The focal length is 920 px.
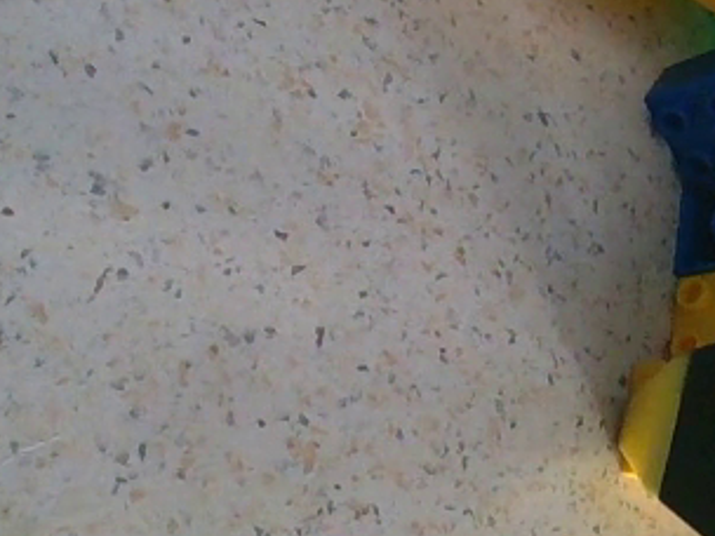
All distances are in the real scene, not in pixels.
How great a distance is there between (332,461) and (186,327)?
42mm

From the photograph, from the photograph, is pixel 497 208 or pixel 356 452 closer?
pixel 356 452

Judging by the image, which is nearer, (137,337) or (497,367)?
(137,337)

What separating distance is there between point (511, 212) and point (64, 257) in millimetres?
118

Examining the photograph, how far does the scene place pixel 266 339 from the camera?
0.18 metres

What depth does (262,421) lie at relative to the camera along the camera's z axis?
6.90 inches

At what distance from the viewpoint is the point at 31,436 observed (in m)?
0.15

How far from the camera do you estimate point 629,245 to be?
0.864 ft

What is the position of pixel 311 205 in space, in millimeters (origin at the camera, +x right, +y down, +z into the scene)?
(-10, -13, 192)

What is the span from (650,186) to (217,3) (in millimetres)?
148

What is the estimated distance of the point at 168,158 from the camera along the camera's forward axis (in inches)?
6.77

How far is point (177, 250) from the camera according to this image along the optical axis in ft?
0.56

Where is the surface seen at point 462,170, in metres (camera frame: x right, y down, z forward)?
(0.025, -0.023, 0.223)

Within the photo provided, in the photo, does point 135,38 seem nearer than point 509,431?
Yes

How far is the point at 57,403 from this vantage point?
150 millimetres

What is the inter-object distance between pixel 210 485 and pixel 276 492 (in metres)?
0.01

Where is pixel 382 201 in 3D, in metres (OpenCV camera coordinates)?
(0.005, -0.014, 0.205)

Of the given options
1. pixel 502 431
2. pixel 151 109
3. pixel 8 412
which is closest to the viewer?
pixel 8 412

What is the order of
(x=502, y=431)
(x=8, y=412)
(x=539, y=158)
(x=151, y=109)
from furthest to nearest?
1. (x=539, y=158)
2. (x=502, y=431)
3. (x=151, y=109)
4. (x=8, y=412)

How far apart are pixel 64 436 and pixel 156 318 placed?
0.03 m

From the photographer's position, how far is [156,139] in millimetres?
171

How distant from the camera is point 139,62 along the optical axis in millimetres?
171

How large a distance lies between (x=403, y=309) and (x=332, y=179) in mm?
32
